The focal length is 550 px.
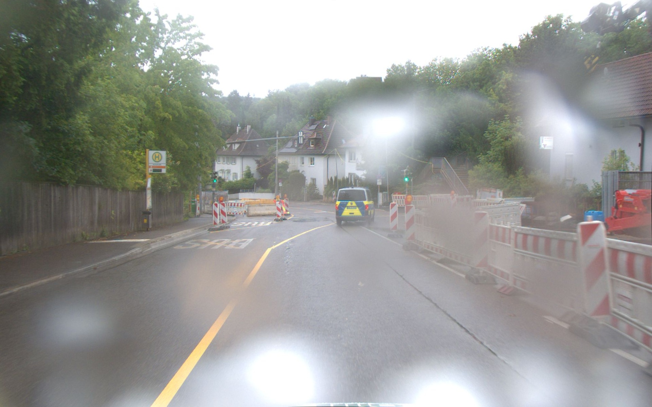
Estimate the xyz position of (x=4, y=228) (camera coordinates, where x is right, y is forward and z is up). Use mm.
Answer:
(-7596, 12757, -622)

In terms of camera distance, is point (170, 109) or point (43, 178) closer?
point (43, 178)

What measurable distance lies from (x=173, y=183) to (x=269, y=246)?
1299cm

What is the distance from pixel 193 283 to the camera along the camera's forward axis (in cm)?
1002

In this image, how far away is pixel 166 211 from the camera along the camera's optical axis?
1126 inches

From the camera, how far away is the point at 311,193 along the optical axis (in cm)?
7503

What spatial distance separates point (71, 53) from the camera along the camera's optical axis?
11486mm

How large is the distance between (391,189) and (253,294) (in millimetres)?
44741

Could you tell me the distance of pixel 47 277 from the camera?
10257 mm

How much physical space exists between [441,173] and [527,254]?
39459mm

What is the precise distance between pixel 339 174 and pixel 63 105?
65.0 m

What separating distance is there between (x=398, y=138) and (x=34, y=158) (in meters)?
40.4

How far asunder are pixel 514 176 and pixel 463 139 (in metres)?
14.5

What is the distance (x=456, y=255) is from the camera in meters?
12.9

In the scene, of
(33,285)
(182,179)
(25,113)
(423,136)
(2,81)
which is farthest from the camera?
(423,136)

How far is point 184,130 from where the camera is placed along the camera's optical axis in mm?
31586

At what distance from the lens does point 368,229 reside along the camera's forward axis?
25.1m

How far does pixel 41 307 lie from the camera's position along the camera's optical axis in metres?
7.89

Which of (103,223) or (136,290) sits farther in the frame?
(103,223)

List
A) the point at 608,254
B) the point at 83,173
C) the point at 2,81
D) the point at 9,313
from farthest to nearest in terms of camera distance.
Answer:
the point at 83,173
the point at 2,81
the point at 9,313
the point at 608,254

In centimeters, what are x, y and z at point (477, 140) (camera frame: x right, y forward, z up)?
(1234, 4618, 477)

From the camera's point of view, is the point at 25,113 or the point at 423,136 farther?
the point at 423,136

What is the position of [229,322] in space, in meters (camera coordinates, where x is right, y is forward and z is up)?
(-1.28, 6.86, -1.46)
